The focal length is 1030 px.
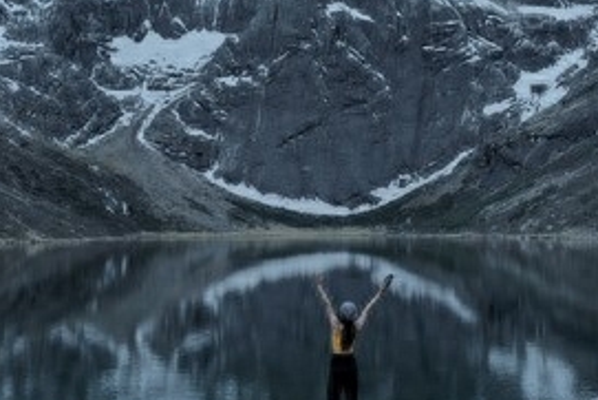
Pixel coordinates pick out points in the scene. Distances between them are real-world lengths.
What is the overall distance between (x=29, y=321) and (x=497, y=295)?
3568cm

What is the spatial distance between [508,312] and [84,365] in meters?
30.3

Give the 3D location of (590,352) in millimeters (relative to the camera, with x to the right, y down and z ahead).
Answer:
(13328, 6942, 47712)

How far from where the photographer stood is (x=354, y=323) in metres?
26.4

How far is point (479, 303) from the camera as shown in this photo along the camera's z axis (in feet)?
240

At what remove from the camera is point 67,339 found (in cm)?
5463

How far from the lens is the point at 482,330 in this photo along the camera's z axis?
190 feet

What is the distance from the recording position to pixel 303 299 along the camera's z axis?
260 feet

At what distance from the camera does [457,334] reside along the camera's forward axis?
56.2 m

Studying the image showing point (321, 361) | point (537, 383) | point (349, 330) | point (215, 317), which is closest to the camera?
point (349, 330)

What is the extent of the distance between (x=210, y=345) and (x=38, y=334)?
9652mm

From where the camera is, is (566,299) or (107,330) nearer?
(107,330)

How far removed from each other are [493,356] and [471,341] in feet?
18.6

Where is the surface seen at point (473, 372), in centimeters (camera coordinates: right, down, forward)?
(722, 710, 4331)

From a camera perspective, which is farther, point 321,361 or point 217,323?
point 217,323

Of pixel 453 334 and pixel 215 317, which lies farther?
pixel 215 317

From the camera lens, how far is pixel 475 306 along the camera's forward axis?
71666mm

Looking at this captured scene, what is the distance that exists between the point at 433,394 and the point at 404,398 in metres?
1.41

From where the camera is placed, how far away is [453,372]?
143 ft

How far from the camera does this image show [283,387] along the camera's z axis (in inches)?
1602

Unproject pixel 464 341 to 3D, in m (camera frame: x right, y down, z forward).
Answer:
(8.44, 7.17, 53.20)

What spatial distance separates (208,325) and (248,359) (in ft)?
46.7

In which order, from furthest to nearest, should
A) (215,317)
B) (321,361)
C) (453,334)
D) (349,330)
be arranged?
(215,317)
(453,334)
(321,361)
(349,330)
